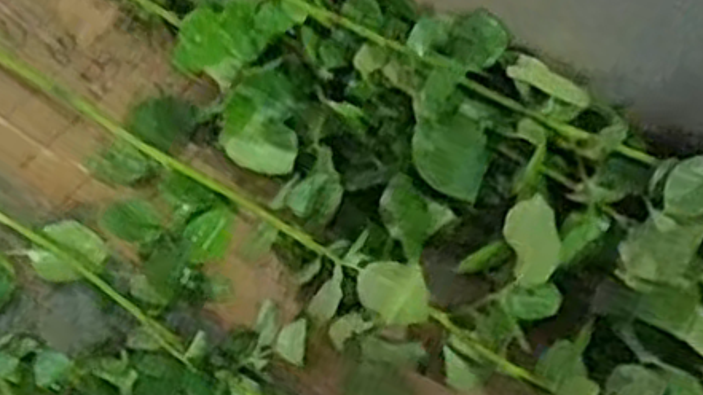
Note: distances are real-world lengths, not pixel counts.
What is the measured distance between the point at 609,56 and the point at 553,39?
0.038 metres

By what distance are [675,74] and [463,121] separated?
0.415 feet

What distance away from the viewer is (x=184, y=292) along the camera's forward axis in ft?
2.290

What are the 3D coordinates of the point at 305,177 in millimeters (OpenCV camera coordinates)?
(-33, -14, 710)

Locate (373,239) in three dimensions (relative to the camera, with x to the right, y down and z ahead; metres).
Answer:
(0.014, 0.029, 0.696)

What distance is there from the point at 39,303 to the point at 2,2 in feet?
0.975

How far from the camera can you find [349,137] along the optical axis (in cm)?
74.5

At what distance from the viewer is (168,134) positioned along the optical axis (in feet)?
2.527

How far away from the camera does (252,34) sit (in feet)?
2.451

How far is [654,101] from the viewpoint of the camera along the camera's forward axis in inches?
25.76

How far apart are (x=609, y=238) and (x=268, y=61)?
0.267 metres

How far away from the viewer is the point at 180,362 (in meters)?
0.641

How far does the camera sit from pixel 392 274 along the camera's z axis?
65.0 centimetres

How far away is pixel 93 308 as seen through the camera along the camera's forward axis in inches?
27.19

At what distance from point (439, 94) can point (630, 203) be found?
138 millimetres

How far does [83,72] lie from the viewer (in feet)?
2.645

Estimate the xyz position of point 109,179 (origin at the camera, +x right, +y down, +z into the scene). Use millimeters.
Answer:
(-182, -14, 750)

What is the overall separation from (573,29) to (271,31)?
0.213m
